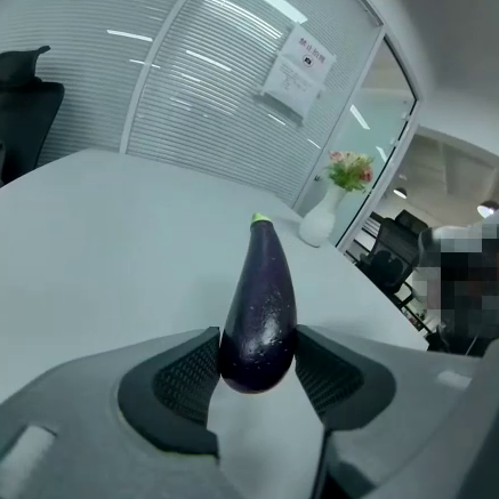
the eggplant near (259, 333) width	4.0 cm
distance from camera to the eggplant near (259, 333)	8.9 cm
